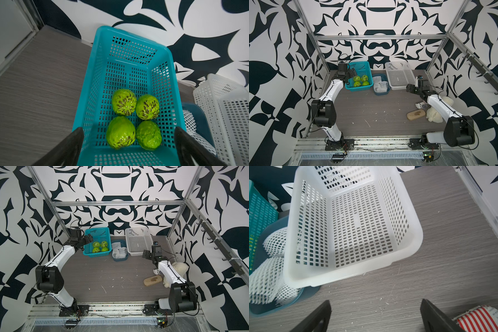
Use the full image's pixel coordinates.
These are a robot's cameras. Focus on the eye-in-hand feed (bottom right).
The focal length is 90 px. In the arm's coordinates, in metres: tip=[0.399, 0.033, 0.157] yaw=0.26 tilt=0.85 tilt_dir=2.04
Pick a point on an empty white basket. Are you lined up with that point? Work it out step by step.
Empty white basket: at (350, 273)
Spot straight below the gripper: (392, 295)
Error right in the picture ~ -0.056 m
Error up in the picture ~ 0.036 m
Picture right, in the arm's axes = (cos(yaw), sin(yaw)) = (cos(0.26), sin(0.26)) = (0.966, 0.257)
Picture up, in the arm's axes = (-sin(yaw), cos(yaw)) = (-0.257, 0.966)
Move = error right * picture right + error up * picture up = -0.056 * (0.966, 0.257) + 0.036 * (-0.257, 0.966) = (-0.063, 0.020) m
Target = tip + move = (0.399, 0.033) + (-0.063, 0.020) = (0.336, 0.053) m
Length of the move = sqrt((-0.063)**2 + 0.020**2) = 0.066 m
Lined up (within 0.02 m)? 0.066 >= 0.02, so no
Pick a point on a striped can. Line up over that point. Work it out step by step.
Striped can: at (486, 319)
Spot straight below the gripper: (392, 295)
Error right in the picture ~ 0.163 m
Error up in the picture ~ -0.031 m
Picture right, in the arm's axes = (cos(yaw), sin(yaw)) = (cos(0.26), sin(0.26)) = (0.966, 0.257)
Picture up, in the arm's axes = (-sin(yaw), cos(yaw)) = (-0.257, 0.966)
Move = error right * picture right + error up * picture up = 0.163 * (0.966, 0.257) + (-0.031) * (-0.257, 0.966) = (0.165, 0.012) m
Target = tip + move = (0.399, 0.033) + (0.165, 0.012) = (0.564, 0.045) m
Length of the move = sqrt(0.165**2 + 0.012**2) = 0.165 m
Lined up already (within 0.02 m)? 0.165 >= 0.02, so no
